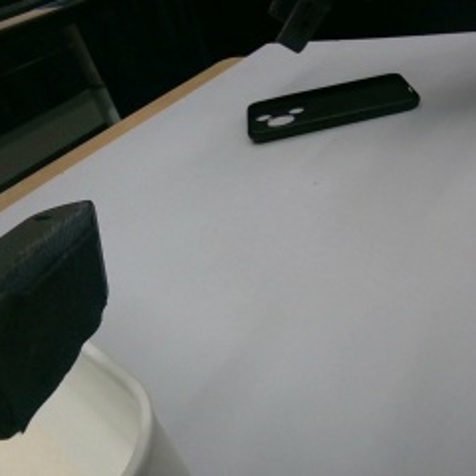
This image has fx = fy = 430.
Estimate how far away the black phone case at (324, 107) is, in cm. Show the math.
True size ≈ 16.8 cm
Endpoints: (248, 124), (411, 88)
Size in pixels = √((411 − 248)² + (124 − 88)²) = 167 px
Distance from the camera = focal length × true size ÷ size in pixels = 430 × 16.8 ÷ 167 = 43.3 cm
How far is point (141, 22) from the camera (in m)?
2.301
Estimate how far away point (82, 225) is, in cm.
8.4
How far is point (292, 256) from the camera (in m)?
0.279
